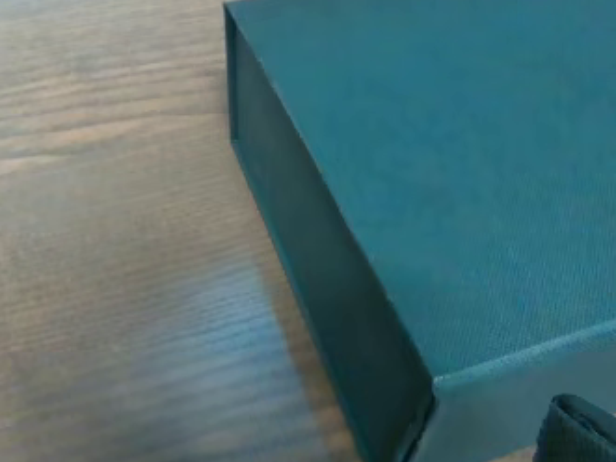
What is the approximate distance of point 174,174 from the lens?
0.963 ft

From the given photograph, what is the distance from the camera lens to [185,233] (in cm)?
27.1

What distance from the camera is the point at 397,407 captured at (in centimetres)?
16.7

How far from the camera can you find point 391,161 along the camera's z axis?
0.611 feet

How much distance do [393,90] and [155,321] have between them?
0.423 ft

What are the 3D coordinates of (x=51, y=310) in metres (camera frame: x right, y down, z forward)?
(-0.106, 0.033, 0.242)

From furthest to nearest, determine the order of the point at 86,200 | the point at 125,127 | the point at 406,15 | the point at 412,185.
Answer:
the point at 125,127 > the point at 86,200 > the point at 406,15 > the point at 412,185

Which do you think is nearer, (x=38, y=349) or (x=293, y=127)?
(x=293, y=127)

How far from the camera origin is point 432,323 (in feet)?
0.498

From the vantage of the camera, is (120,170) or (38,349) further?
(120,170)

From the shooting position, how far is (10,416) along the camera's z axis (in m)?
0.213

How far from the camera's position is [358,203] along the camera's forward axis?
0.573 feet

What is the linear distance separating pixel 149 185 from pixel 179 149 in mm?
27

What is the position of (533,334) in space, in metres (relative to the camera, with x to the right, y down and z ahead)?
(0.054, 0.025, 0.151)

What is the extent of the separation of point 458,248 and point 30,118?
249 mm

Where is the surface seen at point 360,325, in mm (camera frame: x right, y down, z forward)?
(15, 28, 182)

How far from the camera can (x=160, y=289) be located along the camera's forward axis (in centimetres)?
25.1

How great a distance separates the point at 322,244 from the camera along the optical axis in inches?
7.78

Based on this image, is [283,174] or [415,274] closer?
[415,274]

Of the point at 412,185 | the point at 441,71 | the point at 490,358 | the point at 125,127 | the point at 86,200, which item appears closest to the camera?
the point at 490,358

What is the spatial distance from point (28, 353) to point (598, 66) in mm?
236

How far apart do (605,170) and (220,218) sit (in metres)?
0.158

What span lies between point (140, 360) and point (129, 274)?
41mm
